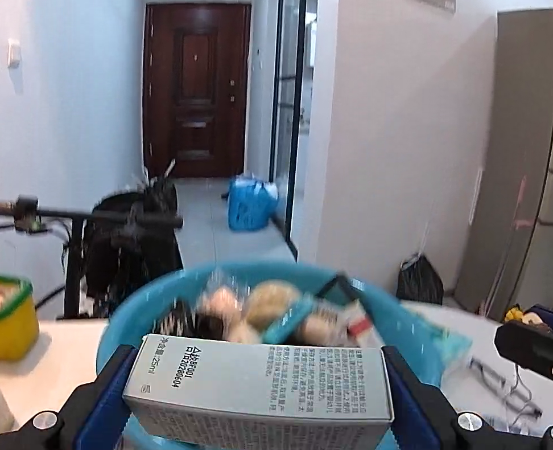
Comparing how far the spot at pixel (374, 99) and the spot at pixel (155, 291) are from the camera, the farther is the spot at pixel (374, 99).
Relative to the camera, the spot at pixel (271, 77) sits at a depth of 2.9 meters.
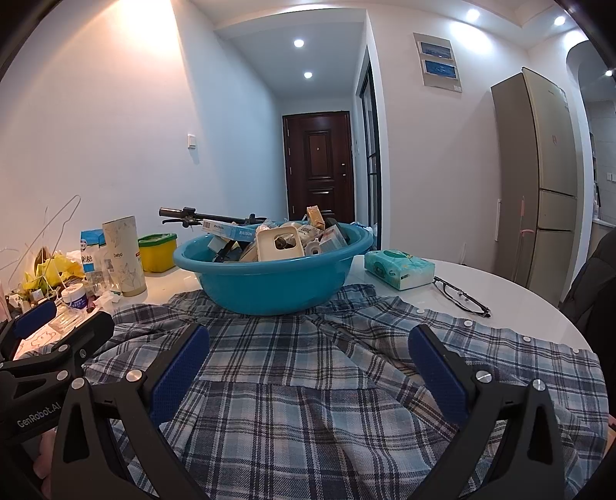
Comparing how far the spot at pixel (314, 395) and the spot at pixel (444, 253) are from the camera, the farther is the spot at pixel (444, 253).
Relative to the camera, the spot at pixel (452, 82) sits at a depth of 1.1 meters.
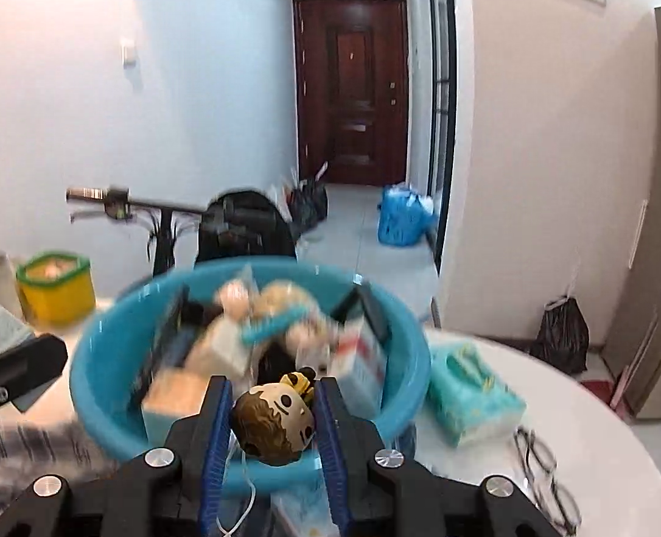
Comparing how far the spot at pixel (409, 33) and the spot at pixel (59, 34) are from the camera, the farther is the spot at pixel (409, 33).
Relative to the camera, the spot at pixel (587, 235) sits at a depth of 1.4 meters.
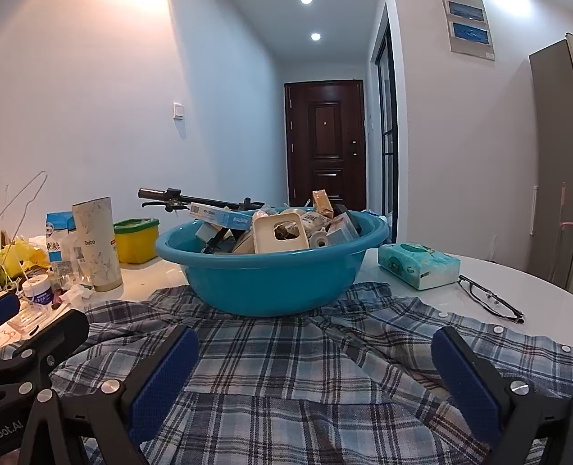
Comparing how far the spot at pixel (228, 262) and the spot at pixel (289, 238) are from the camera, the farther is the spot at pixel (289, 238).
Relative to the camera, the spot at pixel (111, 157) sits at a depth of 0.9 meters.
